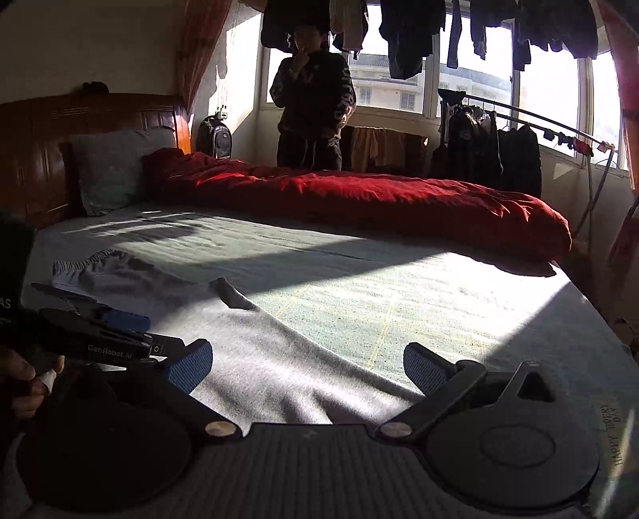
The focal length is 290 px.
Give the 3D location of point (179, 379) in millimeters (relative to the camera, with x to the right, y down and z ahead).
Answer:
(-45, 36, 92)

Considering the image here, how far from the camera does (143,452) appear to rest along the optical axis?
44mm

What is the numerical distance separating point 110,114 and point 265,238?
41.97 inches

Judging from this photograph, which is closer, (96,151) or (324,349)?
(324,349)

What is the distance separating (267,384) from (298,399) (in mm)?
39

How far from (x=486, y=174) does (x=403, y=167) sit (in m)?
0.551

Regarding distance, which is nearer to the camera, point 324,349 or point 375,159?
point 324,349

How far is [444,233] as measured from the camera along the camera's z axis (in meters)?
0.831

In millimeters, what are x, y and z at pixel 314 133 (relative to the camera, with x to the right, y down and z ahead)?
(23, -685, 1325)

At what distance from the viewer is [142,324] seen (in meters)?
0.269

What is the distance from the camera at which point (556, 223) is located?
722 mm

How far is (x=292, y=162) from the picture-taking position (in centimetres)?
141.1

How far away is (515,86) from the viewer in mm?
1668

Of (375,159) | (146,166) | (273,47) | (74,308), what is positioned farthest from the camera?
(375,159)

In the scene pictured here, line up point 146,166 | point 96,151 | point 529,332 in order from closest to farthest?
1. point 529,332
2. point 96,151
3. point 146,166

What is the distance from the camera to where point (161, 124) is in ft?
4.405

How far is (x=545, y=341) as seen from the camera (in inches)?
15.49

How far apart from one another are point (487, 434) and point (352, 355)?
1.086ft

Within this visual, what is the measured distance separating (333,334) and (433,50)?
2.575 metres

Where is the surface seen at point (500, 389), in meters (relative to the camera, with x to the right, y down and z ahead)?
(0.059, 0.035, 0.074)

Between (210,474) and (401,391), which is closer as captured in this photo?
(210,474)

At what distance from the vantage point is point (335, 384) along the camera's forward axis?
316 mm

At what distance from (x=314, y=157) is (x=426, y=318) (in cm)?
113.2
